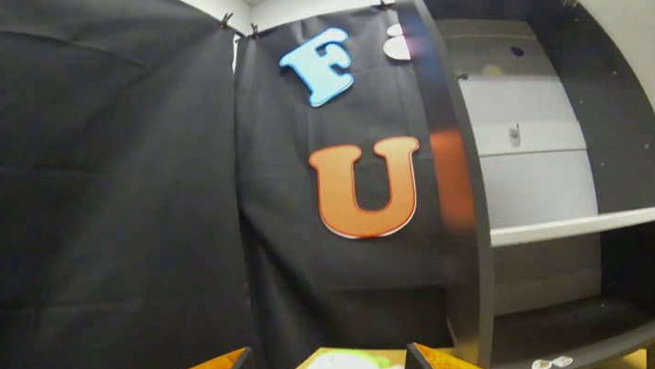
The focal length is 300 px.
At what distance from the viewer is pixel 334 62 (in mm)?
921

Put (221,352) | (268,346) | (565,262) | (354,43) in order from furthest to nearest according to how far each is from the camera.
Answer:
(354,43) → (268,346) → (221,352) → (565,262)

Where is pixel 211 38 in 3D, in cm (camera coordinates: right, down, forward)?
(-41.3, -60.4, 88.3)

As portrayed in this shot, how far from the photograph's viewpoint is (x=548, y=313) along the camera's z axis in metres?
0.38

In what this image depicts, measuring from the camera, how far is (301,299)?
75.0 centimetres

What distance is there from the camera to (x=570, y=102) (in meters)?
0.47

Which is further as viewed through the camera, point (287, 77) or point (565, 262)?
point (287, 77)

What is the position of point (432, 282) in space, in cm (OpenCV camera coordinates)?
(25.3, 26.3, 64.1)

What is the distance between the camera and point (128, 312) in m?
0.51

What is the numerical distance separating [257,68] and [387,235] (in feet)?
2.62

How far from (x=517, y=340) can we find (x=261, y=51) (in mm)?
1219

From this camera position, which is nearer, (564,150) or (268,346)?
(564,150)

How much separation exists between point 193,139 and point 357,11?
800 mm

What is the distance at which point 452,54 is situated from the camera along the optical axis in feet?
1.91

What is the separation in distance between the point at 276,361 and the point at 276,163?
0.67 metres

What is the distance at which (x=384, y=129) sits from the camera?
0.81 metres

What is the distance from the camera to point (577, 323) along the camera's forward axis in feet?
0.96
